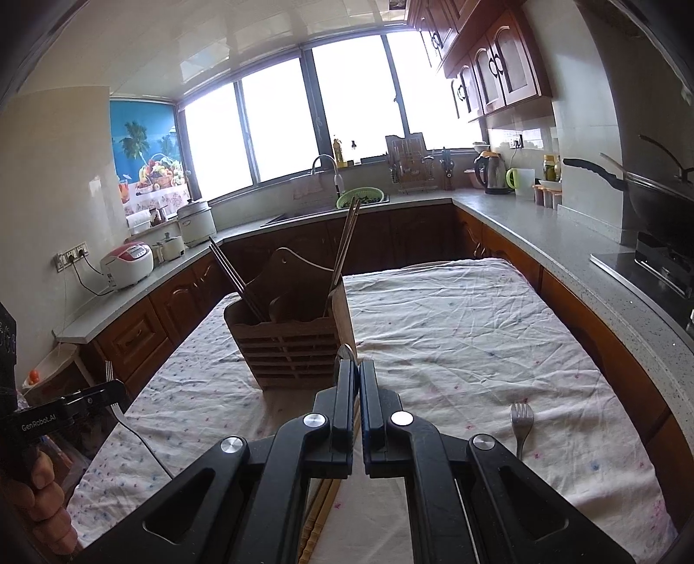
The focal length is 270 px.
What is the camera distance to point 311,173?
71.77 inches

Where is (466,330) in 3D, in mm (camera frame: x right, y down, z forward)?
(180, 52, 396)

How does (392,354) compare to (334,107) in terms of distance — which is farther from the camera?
(334,107)

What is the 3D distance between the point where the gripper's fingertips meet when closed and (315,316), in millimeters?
220

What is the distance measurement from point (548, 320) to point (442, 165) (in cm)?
149.9

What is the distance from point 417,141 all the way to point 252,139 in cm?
140.5

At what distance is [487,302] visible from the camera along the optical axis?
0.453m

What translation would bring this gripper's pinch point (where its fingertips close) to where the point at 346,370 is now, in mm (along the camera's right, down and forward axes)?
(-4, -5, -18)

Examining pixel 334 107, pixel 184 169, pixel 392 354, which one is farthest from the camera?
pixel 184 169

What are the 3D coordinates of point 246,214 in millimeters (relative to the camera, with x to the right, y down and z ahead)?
(-894, -699, 2055)

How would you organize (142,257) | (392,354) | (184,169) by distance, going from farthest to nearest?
(184,169) → (142,257) → (392,354)

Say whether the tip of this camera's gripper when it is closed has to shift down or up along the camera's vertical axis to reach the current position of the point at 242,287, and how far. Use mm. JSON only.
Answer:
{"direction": "up", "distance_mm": 50}

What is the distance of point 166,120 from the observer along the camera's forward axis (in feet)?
5.220

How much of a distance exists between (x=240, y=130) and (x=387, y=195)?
146.0 cm

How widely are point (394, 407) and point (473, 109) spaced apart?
1.760 metres

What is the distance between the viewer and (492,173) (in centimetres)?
123.4

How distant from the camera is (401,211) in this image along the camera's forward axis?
4.471ft

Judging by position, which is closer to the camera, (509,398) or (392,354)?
(509,398)

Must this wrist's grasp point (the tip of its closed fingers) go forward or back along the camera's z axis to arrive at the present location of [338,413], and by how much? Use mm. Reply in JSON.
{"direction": "back", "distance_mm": 44}

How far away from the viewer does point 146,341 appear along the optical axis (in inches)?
36.29

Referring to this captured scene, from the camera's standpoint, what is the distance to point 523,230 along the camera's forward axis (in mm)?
638

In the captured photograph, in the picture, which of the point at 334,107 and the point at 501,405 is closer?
the point at 501,405

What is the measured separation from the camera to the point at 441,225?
1357 mm

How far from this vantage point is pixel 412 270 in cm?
63.6

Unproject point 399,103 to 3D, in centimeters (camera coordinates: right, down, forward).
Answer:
(36.6, -151.2, 166.2)

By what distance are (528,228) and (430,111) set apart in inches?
63.96

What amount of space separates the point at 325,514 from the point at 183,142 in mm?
2866
